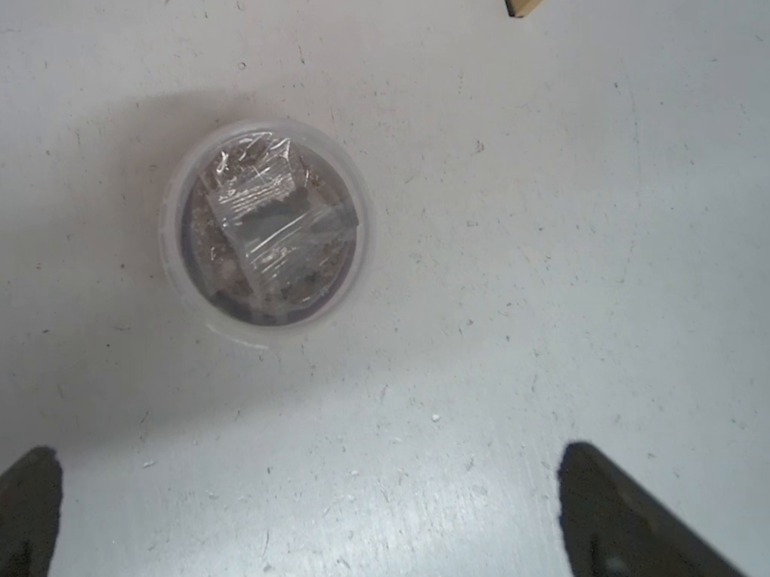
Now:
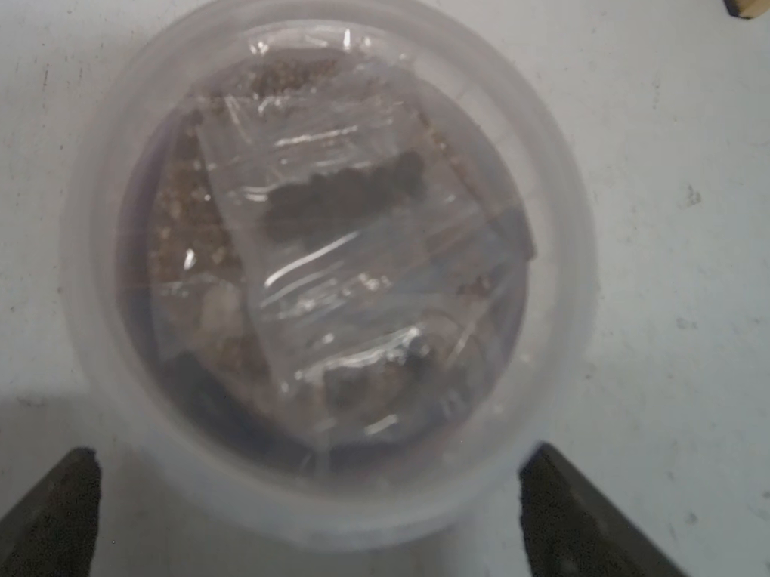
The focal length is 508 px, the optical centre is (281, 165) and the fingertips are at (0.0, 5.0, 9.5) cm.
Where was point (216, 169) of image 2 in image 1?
[216, 209]
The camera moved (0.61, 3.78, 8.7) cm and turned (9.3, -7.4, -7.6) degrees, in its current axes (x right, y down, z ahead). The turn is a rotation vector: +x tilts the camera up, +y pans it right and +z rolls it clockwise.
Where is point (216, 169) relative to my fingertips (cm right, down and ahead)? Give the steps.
In image 1: (216, 209)
Lens distortion: small
Corrected for the turn = (216, 209) rotated by (-9.3, 7.4, 7.6) degrees = (270, 288)
Disparity in y = 288 - 169 = 119 px
Pixels from centre = 288 - 165 = 123 px
Depth = (focal length · move down - pixels from centre · move ahead) / disparity = (508 · 3.78 - 123 · 8.7) / 119 = (1920.24 - 1070.1) / 119 = 850.14 / 119 = 7.1 cm
Right of the camera = (x - centre x) · depth / focal length = (216 - 281) · 7.1 / 508 = -0.9 cm
Down from the camera = (y - centre y) · depth / focal length = (169 - 165) · 7.1 / 508 = 0.1 cm
Offset = (right, down, depth) - fingertips = (-0.9, 0.1, 7.1) - (0.0, 5.0, 9.5) = (-0.9, -4.9, -2.4) cm
Between the fingers? no
